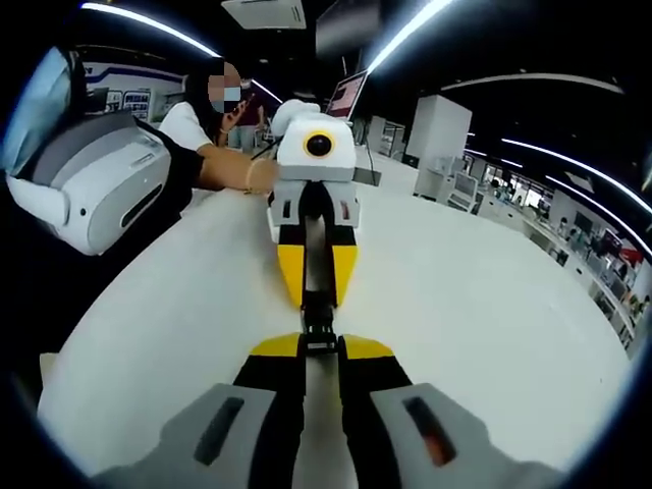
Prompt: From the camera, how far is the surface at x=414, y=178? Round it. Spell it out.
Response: one hundred ninety-six centimetres

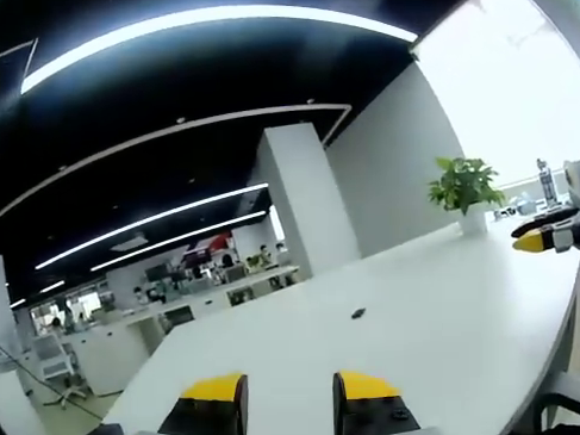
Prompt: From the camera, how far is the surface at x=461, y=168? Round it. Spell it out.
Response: ninety-four centimetres

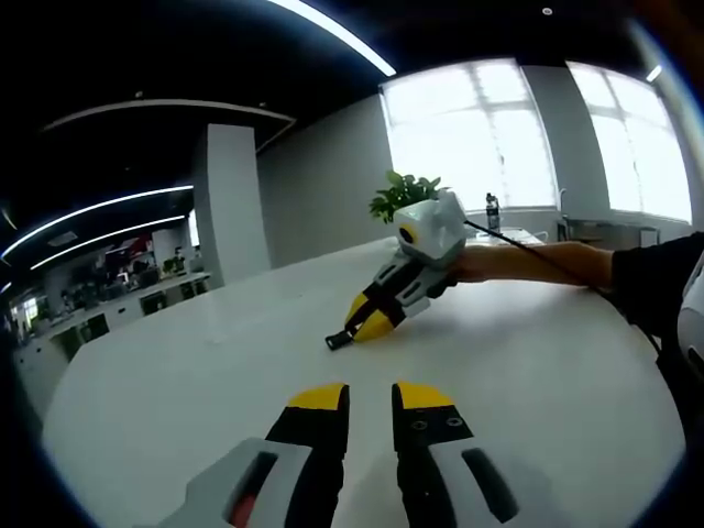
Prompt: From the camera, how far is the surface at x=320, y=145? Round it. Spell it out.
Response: two hundred seventy-seven centimetres

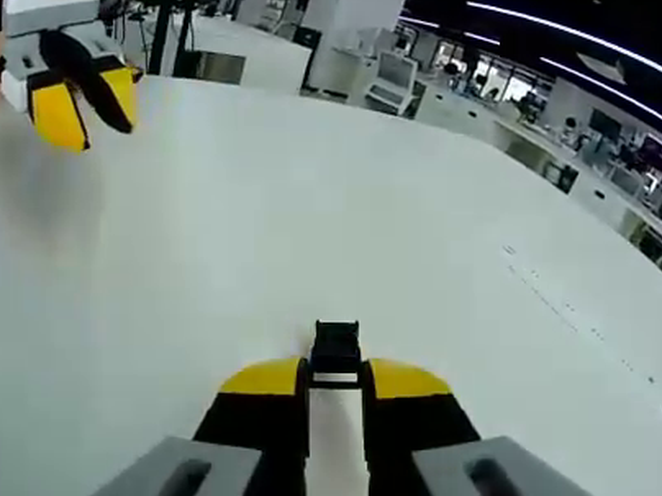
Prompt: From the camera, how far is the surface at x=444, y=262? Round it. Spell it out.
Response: twenty-six centimetres

